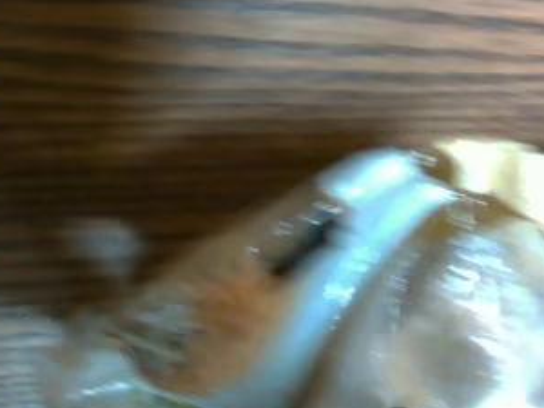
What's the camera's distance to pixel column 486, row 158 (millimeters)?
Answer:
Roughly 111 mm.
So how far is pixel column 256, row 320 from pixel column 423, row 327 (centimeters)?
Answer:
Roughly 3.2 cm.
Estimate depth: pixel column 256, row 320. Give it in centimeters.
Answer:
Roughly 10.1 cm.
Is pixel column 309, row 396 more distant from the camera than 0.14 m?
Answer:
No.
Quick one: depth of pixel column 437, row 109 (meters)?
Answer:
Roughly 0.105 m.
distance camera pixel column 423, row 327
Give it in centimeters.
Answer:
Roughly 10.9 cm.
